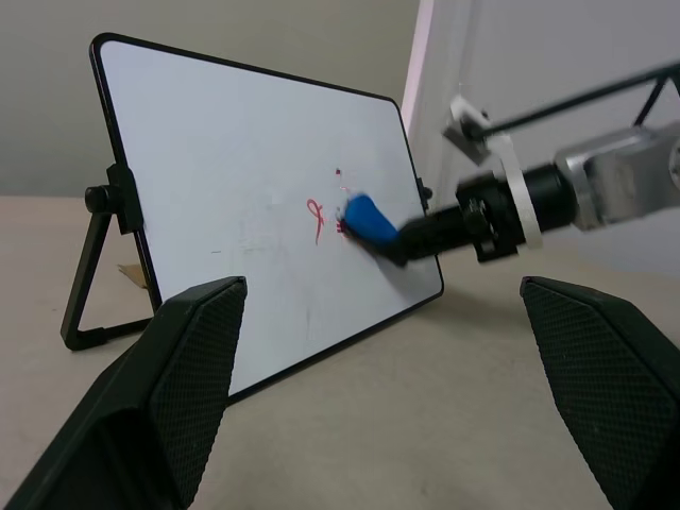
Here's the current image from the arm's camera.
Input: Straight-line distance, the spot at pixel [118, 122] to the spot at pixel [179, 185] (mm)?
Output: 45 millimetres.
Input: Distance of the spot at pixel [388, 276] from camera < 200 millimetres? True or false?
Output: False.
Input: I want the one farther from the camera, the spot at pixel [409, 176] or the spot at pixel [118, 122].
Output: The spot at pixel [409, 176].
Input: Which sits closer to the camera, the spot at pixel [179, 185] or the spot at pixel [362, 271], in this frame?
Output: The spot at pixel [179, 185].
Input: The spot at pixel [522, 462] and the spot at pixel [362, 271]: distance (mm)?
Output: 168 millimetres.
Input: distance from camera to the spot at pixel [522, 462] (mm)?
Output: 221 millimetres.
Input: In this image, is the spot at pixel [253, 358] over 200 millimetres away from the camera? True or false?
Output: True.
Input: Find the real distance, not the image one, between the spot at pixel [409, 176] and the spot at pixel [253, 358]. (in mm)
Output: 244 millimetres.
